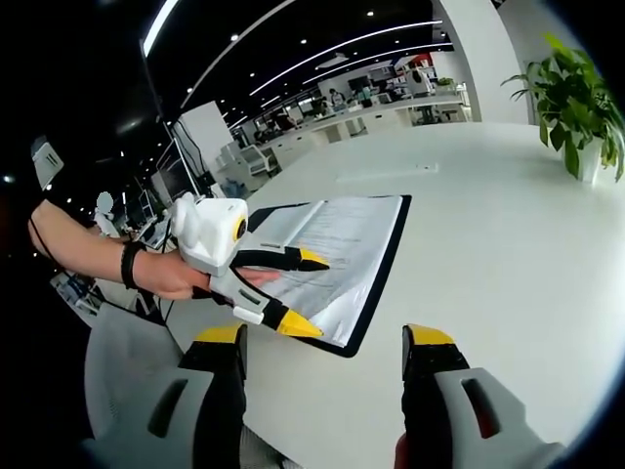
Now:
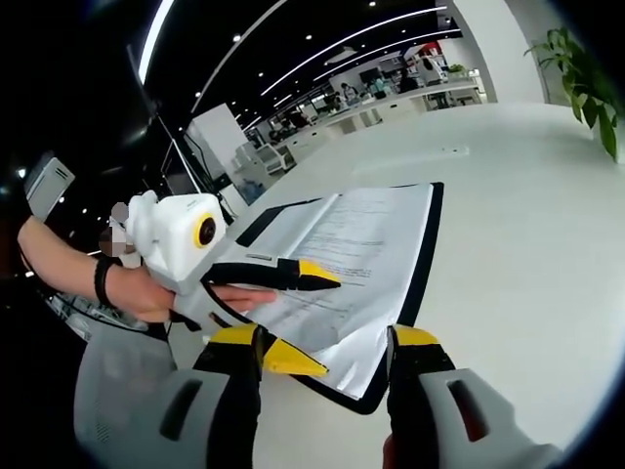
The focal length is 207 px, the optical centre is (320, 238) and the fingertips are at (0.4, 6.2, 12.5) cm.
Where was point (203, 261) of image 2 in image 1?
[234, 250]
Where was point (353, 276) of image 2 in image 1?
[336, 263]
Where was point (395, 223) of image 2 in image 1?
[369, 225]
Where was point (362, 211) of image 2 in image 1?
[344, 215]
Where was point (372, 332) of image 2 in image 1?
[351, 297]
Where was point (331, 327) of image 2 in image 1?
[322, 298]
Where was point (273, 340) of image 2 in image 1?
[286, 310]
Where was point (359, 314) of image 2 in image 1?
[342, 287]
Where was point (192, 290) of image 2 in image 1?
[225, 272]
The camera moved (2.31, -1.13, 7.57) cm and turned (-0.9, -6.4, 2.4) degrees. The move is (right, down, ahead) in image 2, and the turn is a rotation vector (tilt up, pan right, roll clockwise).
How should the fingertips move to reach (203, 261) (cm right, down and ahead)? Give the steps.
Same point in image 1: (234, 250)
Lens distortion: too large to triangulate
Estimated depth ≈ 14.8 cm
Right of the camera ≈ -9.5 cm
Down from the camera ≈ 1.8 cm
Offset = (right, down, depth) - fingertips = (-9.5, 1.8, 14.8) - (0.4, 6.2, 12.5) = (-9.9, -4.4, 2.3) cm
Between the fingers? no
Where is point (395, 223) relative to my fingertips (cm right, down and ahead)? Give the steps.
Same point in image 1: (369, 225)
Lens distortion: small
With the camera's turn undone = (369, 225) rotated by (0.9, 6.4, -2.4) degrees = (394, 219)
Shift in y = 219 - 223 = -4 px, too small to triangulate
Estimated depth ≈ 25.6 cm
Right of the camera ≈ 9.7 cm
Down from the camera ≈ -2.0 cm
Offset = (right, down, depth) - fingertips = (9.7, -2.0, 25.6) - (0.4, 6.2, 12.5) = (9.3, -8.2, 13.1) cm
Between the fingers? no
